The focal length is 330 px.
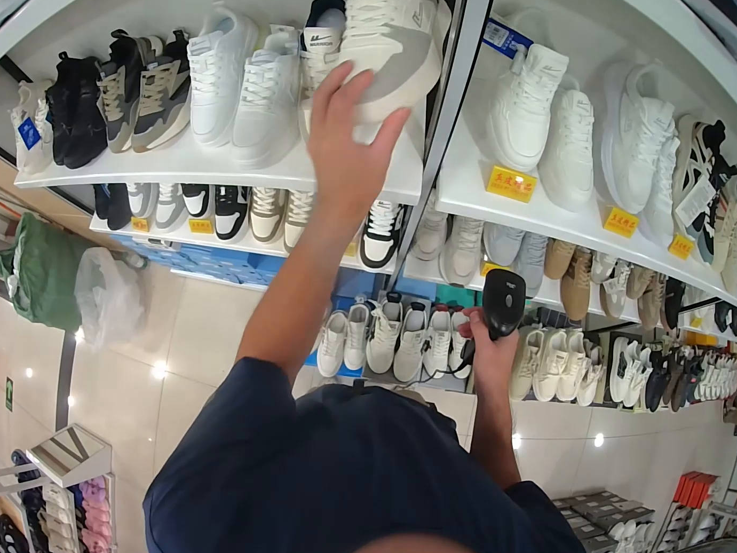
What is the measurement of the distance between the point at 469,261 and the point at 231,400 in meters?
0.649

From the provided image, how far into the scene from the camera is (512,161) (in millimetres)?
429

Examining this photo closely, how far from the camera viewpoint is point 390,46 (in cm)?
25.6

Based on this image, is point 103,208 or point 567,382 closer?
point 103,208

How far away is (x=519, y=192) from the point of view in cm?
45.7

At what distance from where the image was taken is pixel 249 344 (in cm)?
37.0

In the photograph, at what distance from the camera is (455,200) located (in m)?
0.469

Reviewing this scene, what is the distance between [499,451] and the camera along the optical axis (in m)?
0.411

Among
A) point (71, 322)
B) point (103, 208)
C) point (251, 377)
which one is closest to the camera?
point (251, 377)

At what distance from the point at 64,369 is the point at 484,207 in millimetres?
2540

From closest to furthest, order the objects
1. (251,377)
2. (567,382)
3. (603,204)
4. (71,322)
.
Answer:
(251,377), (603,204), (567,382), (71,322)

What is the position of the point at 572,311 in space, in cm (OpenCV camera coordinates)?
(60.3, 9.3, 82.3)

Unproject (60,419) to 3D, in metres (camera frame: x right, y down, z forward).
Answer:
(-2.177, 1.031, 1.390)

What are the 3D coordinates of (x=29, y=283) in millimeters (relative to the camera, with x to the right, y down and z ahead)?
(-1500, 12, 866)

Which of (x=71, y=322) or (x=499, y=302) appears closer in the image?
(x=499, y=302)

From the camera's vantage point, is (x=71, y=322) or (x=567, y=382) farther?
(x=71, y=322)

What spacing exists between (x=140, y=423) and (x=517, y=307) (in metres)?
2.005

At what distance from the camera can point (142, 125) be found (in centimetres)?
42.9

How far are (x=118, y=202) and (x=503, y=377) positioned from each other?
112.4 centimetres

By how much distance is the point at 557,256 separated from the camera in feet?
2.647

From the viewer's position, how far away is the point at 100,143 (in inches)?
17.94

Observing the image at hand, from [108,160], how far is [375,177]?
589mm

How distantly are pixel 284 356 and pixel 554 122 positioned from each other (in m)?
0.548
